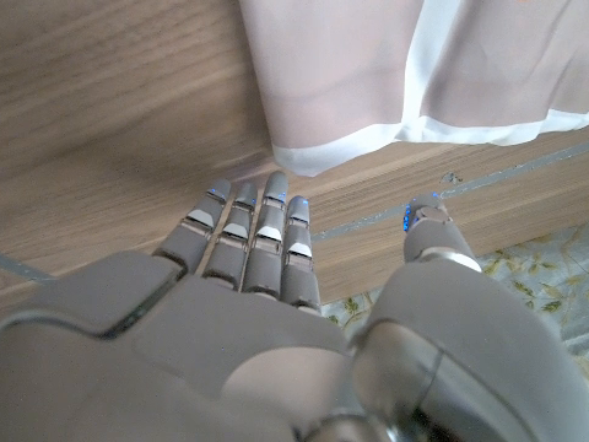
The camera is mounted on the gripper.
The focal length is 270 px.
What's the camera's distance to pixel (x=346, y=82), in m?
The camera is 0.147m from pixel (x=346, y=82).
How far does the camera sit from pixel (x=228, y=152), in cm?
19.9cm from the camera.
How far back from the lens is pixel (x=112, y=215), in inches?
8.5in or so.
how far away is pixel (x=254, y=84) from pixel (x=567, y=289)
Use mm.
Around 592mm, point to point.
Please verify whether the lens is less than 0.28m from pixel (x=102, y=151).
yes
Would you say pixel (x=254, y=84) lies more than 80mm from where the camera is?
yes
